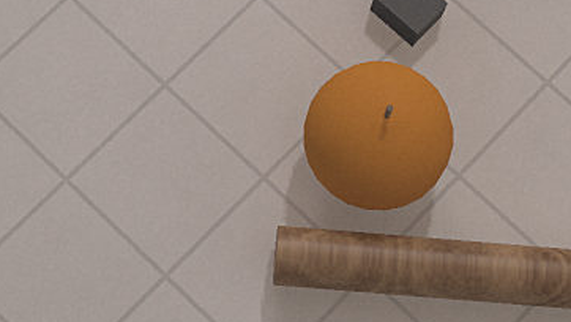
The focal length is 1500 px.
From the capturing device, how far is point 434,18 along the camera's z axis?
0.649 meters

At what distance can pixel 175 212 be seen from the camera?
2.075ft

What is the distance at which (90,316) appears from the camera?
0.619 metres

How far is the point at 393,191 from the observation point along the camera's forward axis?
1.960 feet

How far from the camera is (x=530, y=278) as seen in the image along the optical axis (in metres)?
0.609

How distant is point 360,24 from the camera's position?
66.1cm

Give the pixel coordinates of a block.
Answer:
(407,5)

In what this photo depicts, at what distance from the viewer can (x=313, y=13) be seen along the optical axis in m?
0.661
